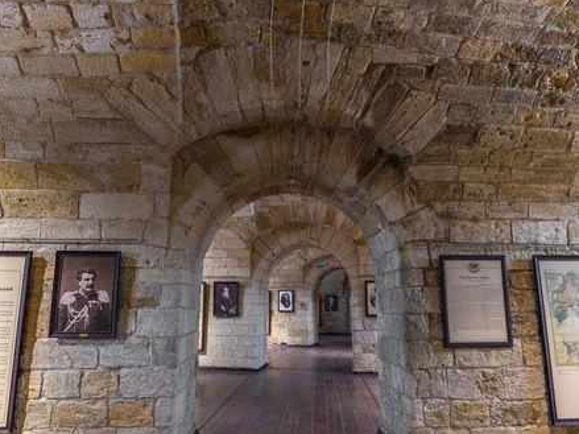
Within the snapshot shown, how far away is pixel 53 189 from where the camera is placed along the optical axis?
8.37ft

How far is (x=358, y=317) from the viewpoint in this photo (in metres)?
6.57

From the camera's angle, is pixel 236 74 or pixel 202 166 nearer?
pixel 236 74

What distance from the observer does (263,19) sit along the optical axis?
84.4 inches

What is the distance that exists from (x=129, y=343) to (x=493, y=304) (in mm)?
2431

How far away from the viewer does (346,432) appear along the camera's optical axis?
3414mm

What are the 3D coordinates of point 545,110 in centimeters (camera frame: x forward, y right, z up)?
(270, 173, 72)

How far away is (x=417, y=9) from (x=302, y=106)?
0.85 m

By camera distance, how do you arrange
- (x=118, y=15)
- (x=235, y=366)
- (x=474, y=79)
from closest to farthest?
(x=118, y=15), (x=474, y=79), (x=235, y=366)

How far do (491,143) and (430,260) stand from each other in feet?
3.02

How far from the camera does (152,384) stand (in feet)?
7.98

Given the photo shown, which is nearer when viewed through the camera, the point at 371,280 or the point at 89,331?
the point at 89,331

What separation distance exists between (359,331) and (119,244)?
4.83 metres

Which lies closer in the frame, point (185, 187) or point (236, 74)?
point (236, 74)

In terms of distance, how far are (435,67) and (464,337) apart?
176cm

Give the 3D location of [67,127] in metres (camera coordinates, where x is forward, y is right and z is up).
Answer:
(2.52, -1.42, 0.58)

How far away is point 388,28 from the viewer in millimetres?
2230

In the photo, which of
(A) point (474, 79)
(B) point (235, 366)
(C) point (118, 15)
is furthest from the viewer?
(B) point (235, 366)

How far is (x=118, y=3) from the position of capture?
2.01 metres

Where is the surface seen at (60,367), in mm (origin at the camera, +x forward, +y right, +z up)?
(2391, -1397, -914)

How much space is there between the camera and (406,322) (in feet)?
8.94

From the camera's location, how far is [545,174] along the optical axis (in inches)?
115

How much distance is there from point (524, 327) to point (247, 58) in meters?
2.57
